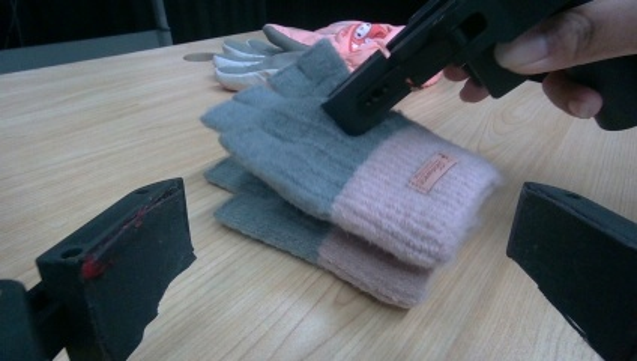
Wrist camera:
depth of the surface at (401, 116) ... 174mm
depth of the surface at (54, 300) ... 58mm
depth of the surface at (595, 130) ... 310mm
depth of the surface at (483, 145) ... 275mm
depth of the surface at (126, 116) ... 295mm
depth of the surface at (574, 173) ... 244mm
